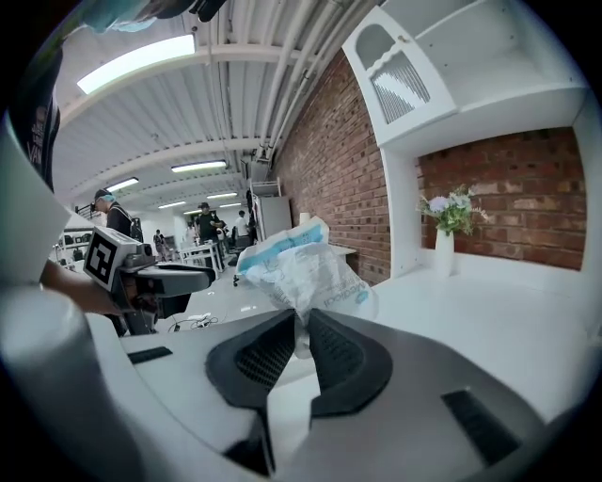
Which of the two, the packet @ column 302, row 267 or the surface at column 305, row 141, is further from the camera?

It would be the surface at column 305, row 141.

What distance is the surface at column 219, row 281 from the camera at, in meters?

About 2.703 m.

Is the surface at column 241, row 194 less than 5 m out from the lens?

yep

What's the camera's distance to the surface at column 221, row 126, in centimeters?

About 193.7 cm from the camera.

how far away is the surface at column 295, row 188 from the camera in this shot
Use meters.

About 2.210 m.

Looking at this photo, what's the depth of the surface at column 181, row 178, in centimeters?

Somewhere near 334.8 cm.

